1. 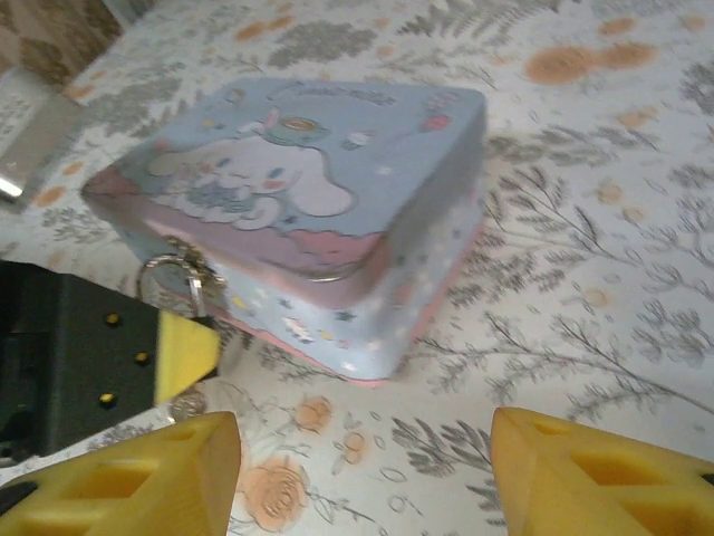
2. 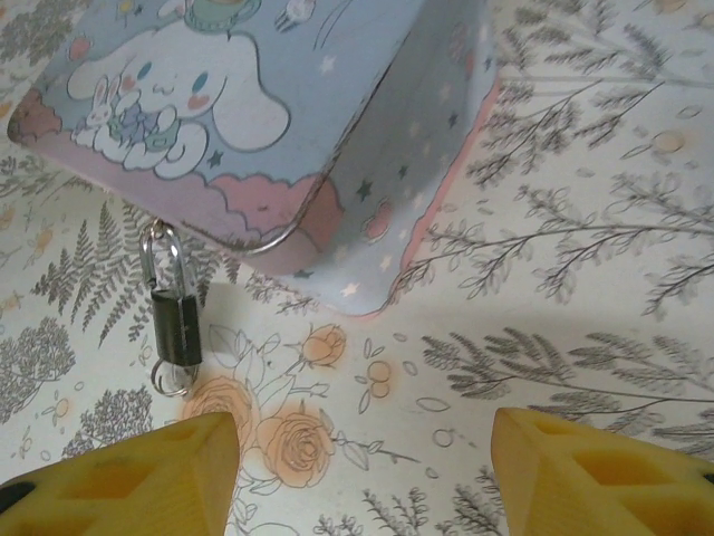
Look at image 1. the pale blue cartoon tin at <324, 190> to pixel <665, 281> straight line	0.161 meters
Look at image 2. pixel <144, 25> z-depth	0.173 meters
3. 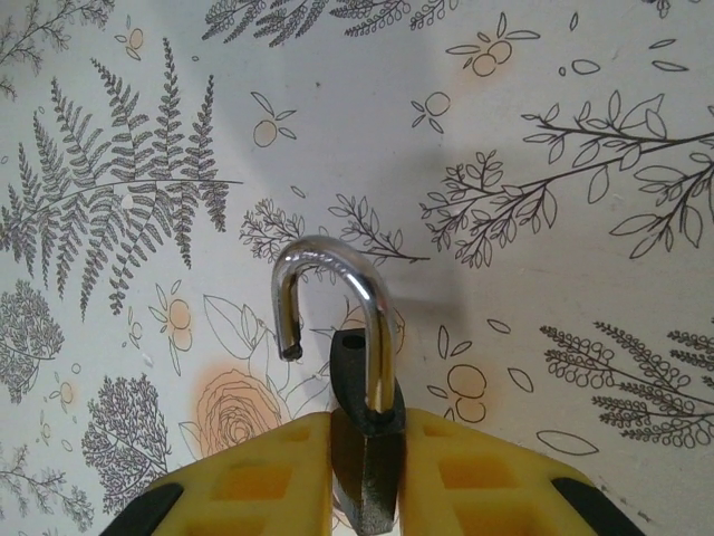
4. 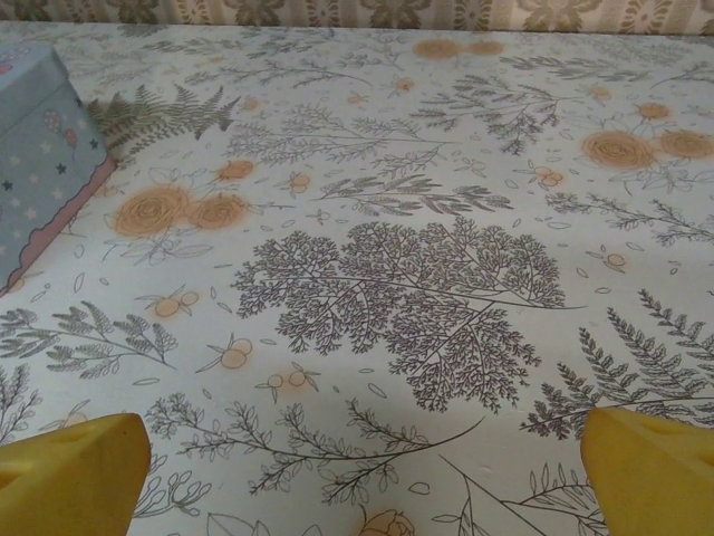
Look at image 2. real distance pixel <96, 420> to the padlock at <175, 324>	0.079 meters
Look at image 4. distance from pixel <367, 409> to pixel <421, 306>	0.054 meters
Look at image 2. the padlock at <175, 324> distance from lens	0.176 meters
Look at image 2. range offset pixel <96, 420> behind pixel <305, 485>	0.050 meters
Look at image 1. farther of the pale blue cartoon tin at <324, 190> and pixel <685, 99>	Pixel <685, 99>
